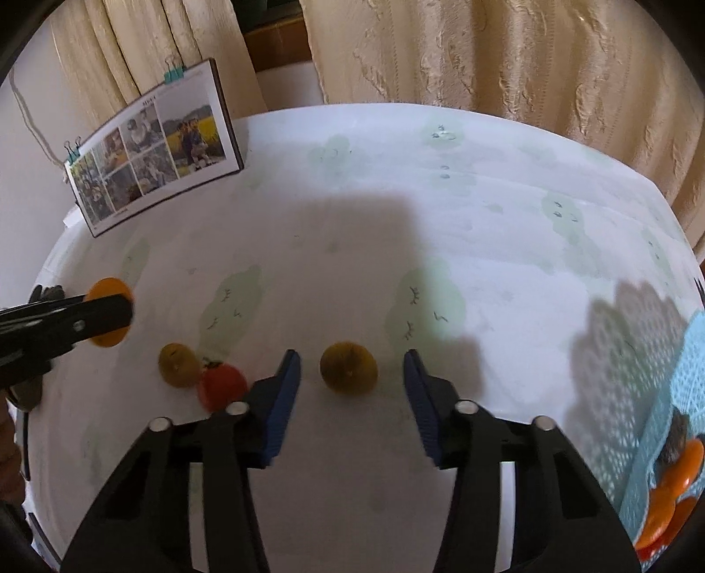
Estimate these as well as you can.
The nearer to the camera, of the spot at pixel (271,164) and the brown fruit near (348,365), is the brown fruit near (348,365).
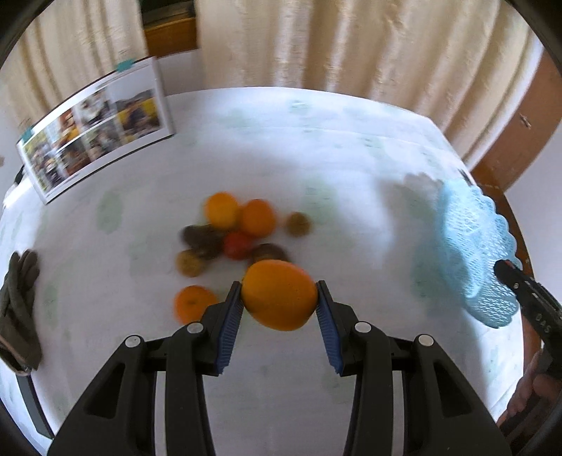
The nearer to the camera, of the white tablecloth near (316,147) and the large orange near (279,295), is the large orange.
